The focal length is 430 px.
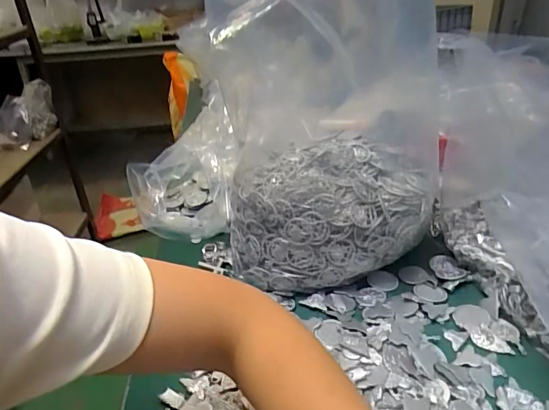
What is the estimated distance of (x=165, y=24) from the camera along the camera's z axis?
2499 mm

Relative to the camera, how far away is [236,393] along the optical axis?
0.42m

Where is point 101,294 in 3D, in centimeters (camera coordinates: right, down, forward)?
(-9.9, 5.2, 24.9)

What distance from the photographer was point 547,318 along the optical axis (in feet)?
1.54

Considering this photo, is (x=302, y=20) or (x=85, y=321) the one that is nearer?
(x=85, y=321)

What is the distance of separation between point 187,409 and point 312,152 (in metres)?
0.35

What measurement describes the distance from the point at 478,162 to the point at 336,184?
1.053 ft

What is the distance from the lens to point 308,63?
4.429 ft

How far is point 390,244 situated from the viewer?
52.0 centimetres

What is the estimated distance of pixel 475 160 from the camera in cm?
71.8

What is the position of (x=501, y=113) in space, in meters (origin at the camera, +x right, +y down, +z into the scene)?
(0.330, -0.133, 0.631)

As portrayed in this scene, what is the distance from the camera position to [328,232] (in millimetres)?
504

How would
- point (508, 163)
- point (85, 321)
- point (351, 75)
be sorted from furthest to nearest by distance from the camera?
point (351, 75) > point (508, 163) > point (85, 321)

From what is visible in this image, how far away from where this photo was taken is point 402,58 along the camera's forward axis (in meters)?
1.24

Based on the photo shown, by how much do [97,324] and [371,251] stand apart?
351mm

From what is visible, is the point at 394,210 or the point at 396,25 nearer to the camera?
the point at 394,210

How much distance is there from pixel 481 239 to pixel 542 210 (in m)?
0.08

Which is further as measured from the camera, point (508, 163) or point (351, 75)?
point (351, 75)

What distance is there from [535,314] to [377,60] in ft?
3.27

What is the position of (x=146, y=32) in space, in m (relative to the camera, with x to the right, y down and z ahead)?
(-0.769, -1.036, 2.587)

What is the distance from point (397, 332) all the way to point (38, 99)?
157.0 centimetres

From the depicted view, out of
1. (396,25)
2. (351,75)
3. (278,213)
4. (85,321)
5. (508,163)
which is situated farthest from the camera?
(351,75)

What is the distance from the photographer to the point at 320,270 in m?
0.53
